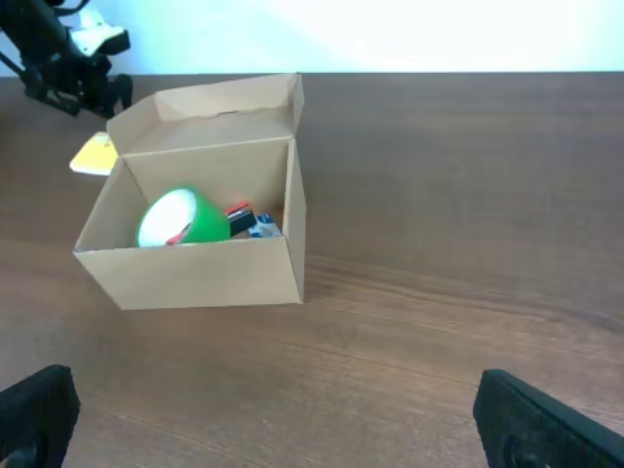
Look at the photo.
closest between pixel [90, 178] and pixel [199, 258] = pixel [199, 258]
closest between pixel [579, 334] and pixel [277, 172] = pixel [579, 334]
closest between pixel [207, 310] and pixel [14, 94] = pixel [207, 310]
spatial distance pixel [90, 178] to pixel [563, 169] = 613 mm
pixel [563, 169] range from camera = 493 mm
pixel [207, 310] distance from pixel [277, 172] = 161 mm
